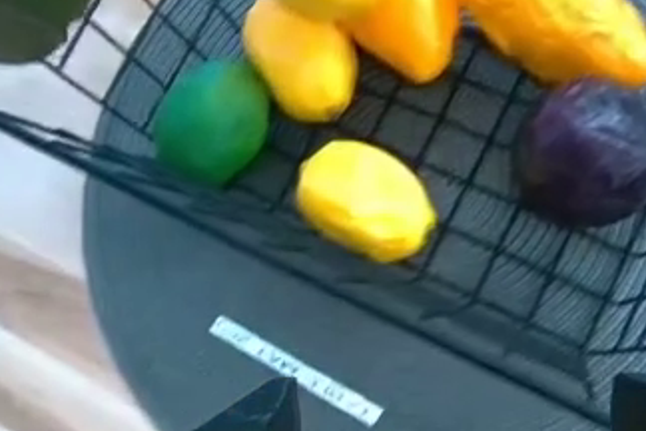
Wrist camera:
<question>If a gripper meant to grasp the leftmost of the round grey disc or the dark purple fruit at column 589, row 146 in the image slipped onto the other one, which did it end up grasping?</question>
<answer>the dark purple fruit</answer>
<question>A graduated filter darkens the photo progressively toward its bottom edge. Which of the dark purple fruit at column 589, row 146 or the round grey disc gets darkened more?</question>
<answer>the round grey disc</answer>
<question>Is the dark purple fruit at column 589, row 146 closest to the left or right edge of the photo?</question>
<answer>right</answer>
